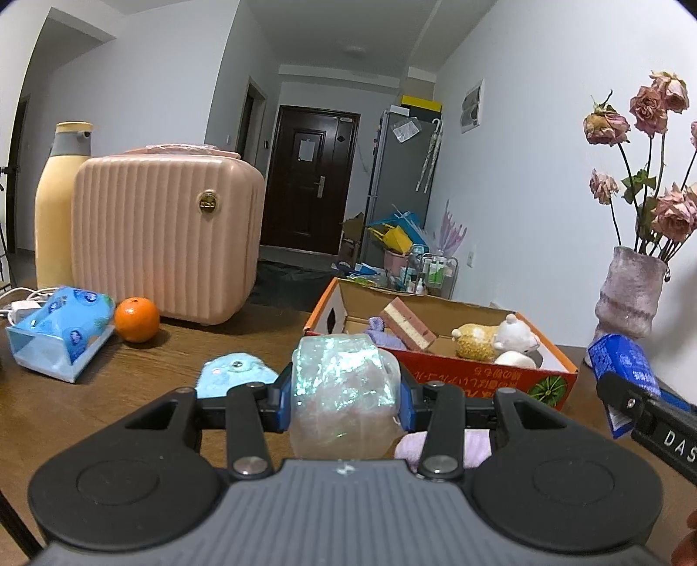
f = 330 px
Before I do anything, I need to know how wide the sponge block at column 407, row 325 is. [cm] Approximately 3.3 centimeters.
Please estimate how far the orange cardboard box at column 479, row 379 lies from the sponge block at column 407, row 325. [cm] About 10.9 centimeters.
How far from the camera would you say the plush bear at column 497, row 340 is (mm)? That's 399 millimeters.
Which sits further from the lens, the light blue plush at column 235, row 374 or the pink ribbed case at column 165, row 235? That would be the pink ribbed case.
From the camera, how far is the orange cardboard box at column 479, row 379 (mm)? 318 millimeters.
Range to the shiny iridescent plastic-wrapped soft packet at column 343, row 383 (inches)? 4.6 inches or so.
